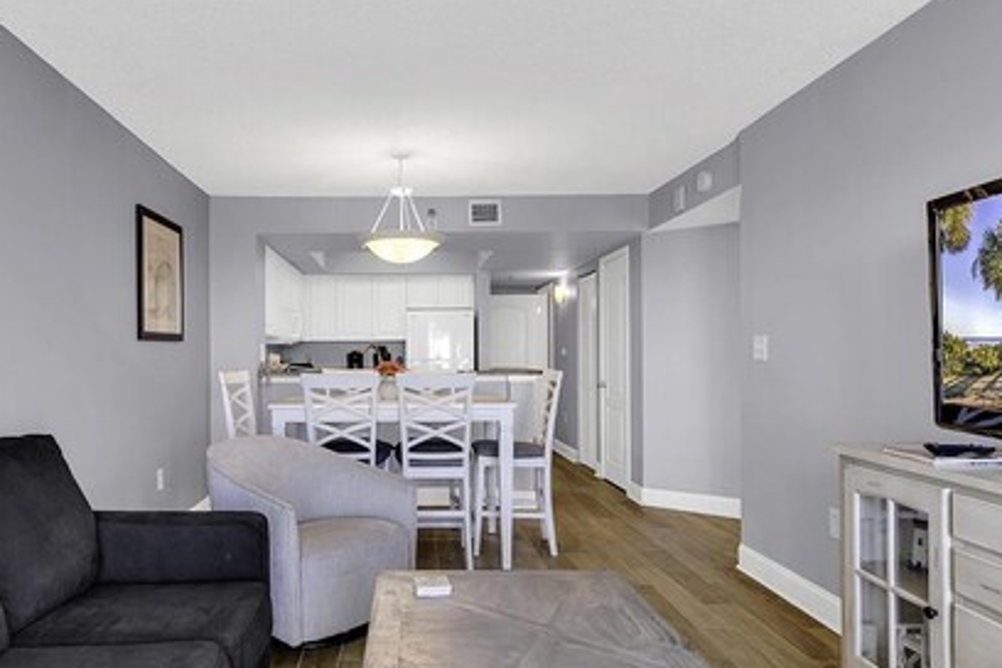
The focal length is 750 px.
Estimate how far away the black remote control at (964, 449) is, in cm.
208.4
